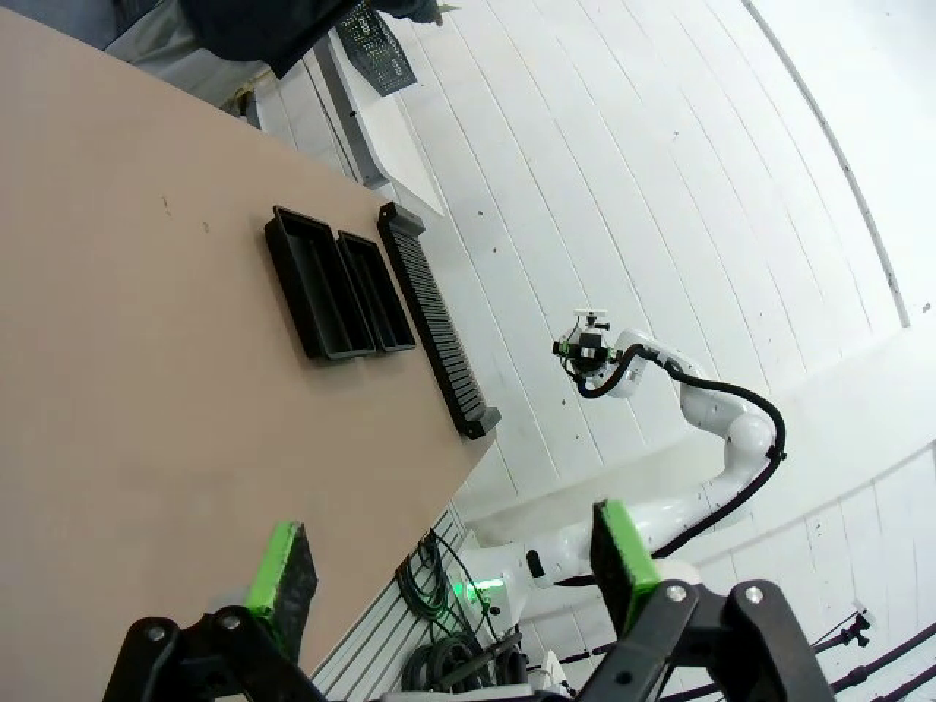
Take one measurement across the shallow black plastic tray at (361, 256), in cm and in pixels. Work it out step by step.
Real size ≈ 18.9 cm
Opposite edges: (353, 234), (399, 349)
Size in the image = √((399 − 353)² + (349 − 234)²) = 124 px
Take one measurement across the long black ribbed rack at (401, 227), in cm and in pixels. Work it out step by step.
Real size ≈ 47.7 cm
Opposite edges: (389, 203), (483, 435)
Size in the image = √((483 − 389)² + (435 − 203)²) = 250 px
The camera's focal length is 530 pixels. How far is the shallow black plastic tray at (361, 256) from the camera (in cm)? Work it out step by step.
Depth = focal length × real size / size in the image = 530 × 18.9 / 124 = 80.8 cm
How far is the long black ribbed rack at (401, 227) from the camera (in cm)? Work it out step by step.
Depth = focal length × real size / size in the image = 530 × 47.7 / 250 = 101.1 cm
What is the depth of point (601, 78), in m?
2.022
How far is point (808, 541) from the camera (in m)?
1.893
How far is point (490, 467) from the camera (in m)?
2.187
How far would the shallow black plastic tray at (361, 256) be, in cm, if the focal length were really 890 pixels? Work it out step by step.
Depth = focal length × real size / size in the image = 890 × 18.9 / 124 = 135.7 cm
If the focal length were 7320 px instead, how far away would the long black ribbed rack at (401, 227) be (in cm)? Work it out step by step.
Depth = focal length × real size / size in the image = 7320 × 47.7 / 250 = 1396.7 cm
